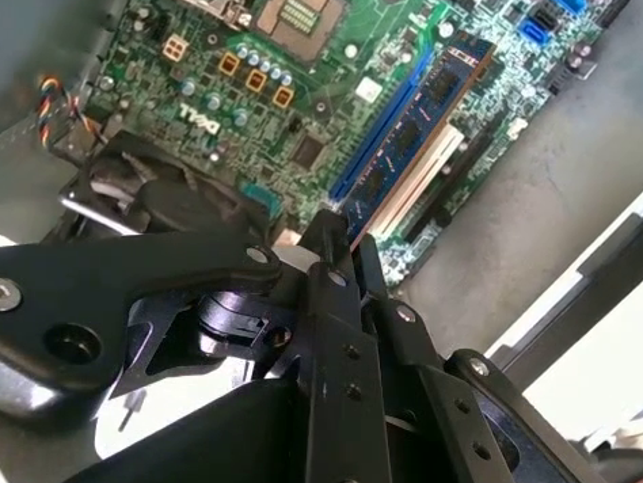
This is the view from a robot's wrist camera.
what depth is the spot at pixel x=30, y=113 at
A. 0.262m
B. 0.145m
A. 0.262m
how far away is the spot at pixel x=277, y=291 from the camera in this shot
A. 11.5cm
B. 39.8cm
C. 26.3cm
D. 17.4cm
A. 11.5cm
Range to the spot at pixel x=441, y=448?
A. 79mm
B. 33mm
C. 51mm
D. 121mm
A. 79mm
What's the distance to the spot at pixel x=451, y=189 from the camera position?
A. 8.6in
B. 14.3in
B. 14.3in
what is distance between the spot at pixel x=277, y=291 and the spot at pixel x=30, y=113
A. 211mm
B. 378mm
A. 211mm
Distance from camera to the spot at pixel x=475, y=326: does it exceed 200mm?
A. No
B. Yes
B. Yes
